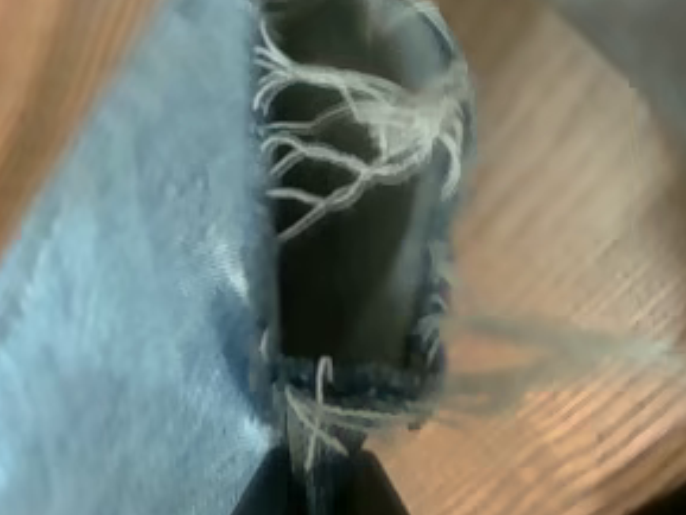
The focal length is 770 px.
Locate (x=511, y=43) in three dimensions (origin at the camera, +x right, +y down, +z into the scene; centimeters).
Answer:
(5.1, -6.5, 23.2)

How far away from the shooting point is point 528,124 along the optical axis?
0.244m

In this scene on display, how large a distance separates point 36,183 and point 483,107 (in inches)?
6.99

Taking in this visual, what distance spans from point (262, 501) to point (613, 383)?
0.240 meters

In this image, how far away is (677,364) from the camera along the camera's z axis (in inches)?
11.03

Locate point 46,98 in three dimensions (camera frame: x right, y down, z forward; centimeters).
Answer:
(-11.1, -5.9, 28.0)

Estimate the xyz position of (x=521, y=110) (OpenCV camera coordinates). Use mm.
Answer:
(56, -47, 242)

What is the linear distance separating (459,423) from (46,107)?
0.204 metres

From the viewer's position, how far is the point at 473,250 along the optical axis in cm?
27.3

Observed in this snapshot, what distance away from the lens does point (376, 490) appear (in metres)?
0.081

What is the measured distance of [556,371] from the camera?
294 millimetres

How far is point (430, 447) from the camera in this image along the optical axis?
1.084 feet

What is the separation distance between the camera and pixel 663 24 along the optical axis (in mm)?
195

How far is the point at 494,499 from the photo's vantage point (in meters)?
0.338

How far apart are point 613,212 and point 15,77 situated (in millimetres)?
218

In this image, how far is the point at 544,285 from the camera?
0.275m
